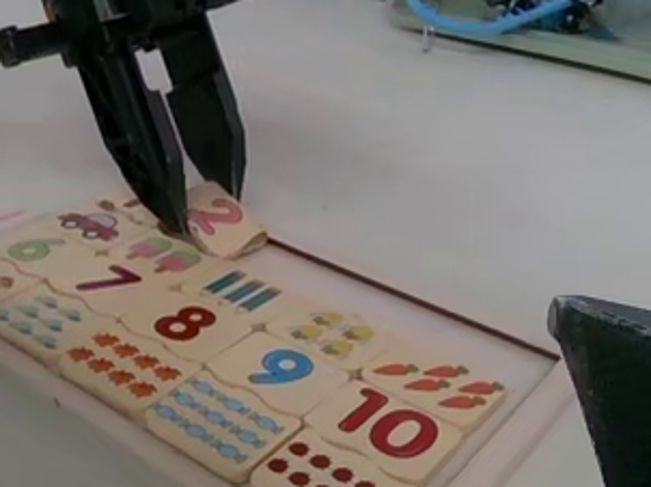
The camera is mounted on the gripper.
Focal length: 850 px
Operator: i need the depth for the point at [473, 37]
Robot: 23.7 inches
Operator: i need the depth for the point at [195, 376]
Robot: 9.5 inches
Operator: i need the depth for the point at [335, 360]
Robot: 10.1 inches
